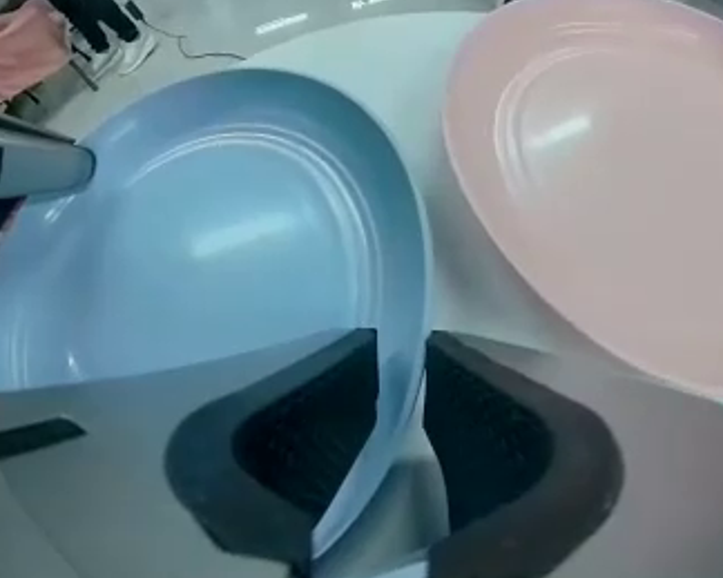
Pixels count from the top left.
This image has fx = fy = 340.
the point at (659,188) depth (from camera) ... 12.3 cm
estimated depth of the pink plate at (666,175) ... 12.3 cm
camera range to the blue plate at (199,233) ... 16.2 cm
